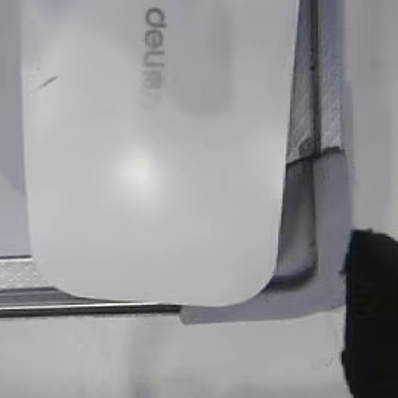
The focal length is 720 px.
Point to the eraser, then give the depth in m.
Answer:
(157,52), 0.165 m

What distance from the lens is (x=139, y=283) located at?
7.40 inches

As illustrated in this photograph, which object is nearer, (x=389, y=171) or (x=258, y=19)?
(x=258, y=19)

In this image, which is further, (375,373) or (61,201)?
(61,201)

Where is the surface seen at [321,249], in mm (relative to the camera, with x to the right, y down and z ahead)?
(34, 14, 205)

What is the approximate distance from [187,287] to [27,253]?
0.175 feet

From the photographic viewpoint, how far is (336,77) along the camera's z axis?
0.192m

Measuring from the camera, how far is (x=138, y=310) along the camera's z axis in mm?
231

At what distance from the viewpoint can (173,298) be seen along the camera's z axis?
190mm

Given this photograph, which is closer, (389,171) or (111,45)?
(111,45)

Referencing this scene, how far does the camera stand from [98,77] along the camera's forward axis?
168 mm

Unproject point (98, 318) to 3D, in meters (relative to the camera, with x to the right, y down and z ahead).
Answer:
(-0.032, 0.038, 0.232)

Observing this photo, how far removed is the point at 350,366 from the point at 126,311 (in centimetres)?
11.9

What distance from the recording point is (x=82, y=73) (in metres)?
0.167

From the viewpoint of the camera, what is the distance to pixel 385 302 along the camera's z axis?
10.5 centimetres

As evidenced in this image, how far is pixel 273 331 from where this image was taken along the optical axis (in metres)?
0.232

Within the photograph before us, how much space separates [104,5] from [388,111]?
8.8cm

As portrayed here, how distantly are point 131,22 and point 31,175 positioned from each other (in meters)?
0.045
